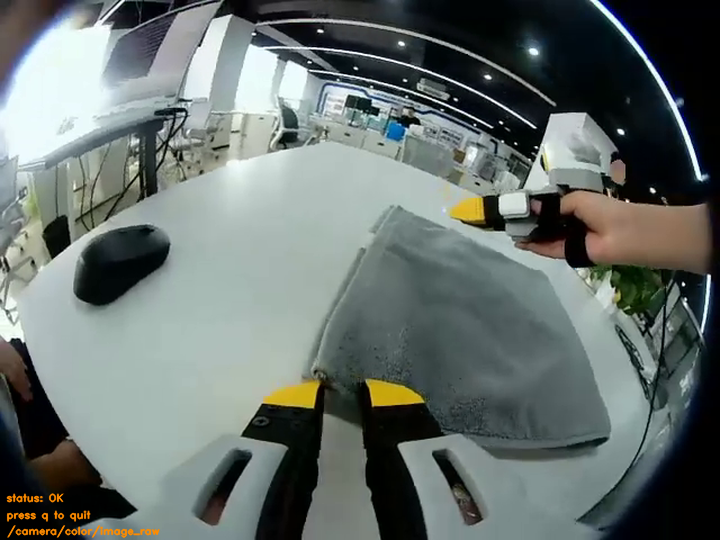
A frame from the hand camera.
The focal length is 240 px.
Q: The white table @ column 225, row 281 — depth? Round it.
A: 17 cm.
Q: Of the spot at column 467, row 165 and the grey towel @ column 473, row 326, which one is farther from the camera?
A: The spot at column 467, row 165.
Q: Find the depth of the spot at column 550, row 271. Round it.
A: 47 cm.
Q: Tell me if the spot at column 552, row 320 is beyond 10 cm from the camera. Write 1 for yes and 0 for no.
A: 1
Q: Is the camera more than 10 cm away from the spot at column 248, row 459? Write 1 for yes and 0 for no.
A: 0
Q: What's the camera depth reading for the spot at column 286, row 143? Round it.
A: 201 cm.
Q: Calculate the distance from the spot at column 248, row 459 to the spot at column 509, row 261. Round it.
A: 44 cm.
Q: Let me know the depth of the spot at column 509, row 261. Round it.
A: 35 cm.
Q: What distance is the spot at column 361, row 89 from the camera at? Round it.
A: 511 cm.
